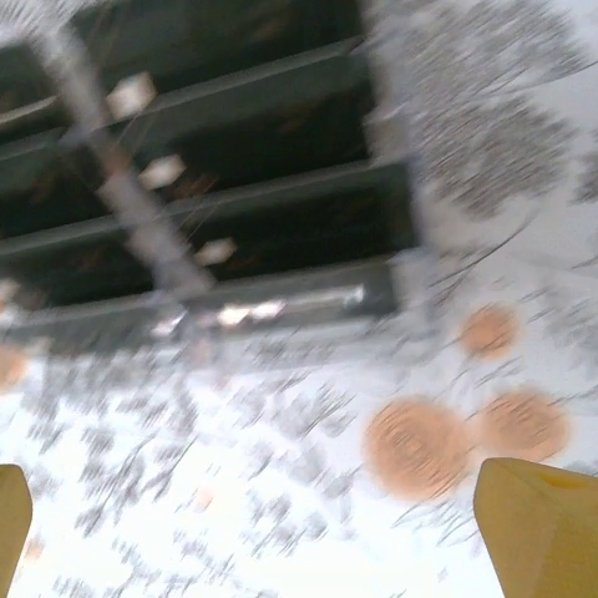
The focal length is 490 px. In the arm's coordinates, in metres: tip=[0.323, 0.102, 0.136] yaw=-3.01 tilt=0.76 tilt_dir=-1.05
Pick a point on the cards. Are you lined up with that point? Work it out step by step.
Cards: pixel (218, 137)
Spot straight below the gripper: (346, 449)
Gap right in the picture ~ -0.023 m
Gap up in the picture ~ 0.104 m
Picture right, in the arm's axes = (cos(yaw), sin(yaw)) = (cos(-3.01), sin(-3.01)) = (-0.991, -0.131)
Picture up, in the arm's axes = (-sin(yaw), cos(yaw)) = (0.131, -0.991)
Move = gap right * picture right + gap up * picture up = -0.023 * (-0.991, -0.131) + 0.104 * (0.131, -0.991) = (0.036, -0.100) m
Target = tip + move = (0.323, 0.102) + (0.036, -0.100) = (0.359, 0.002) m
Distance to move = sqrt(0.036**2 + (-0.100)**2) = 0.106 m
Lined up (within 0.02 m)? 0.106 >= 0.02, so no
